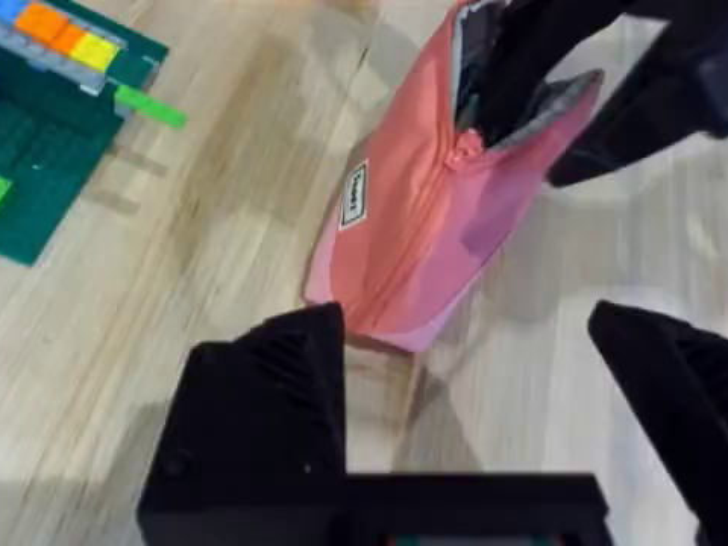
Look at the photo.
Comparing point (15,492) and point (715,273), the more distant object is point (715,273).
Relative to the camera, point (536,332) sits at a depth of 35.7cm.
The estimated depth of point (710,182) from the camera is 49.8cm.
The distance from the camera to point (489,244) comes out to 30.6cm.
Taking point (75,116) as the reference, point (191,65) is farther away by 4.7cm.
The distance separating point (536,332) and point (191,65) is roughly 27.2cm.
Between point (15,492) and point (489,244), the distance is 25.1cm.
